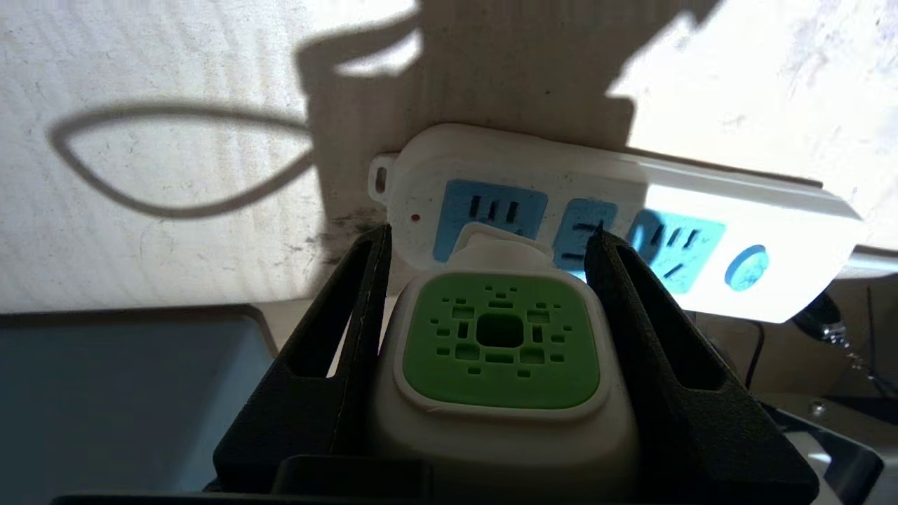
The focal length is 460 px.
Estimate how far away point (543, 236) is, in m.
0.160
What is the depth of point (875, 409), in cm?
35.2
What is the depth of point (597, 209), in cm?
15.4
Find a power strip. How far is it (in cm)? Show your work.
Pixel: (744, 237)
Edge pixels: (369, 185), (847, 259)
Apparent size = √((847 − 369)² + (259 − 185)²) = 484 px
True size ≈ 18.0 cm
Distance from the camera = focal length × true size ÷ apparent size = 460 × 18.0 ÷ 484 = 17.1 cm
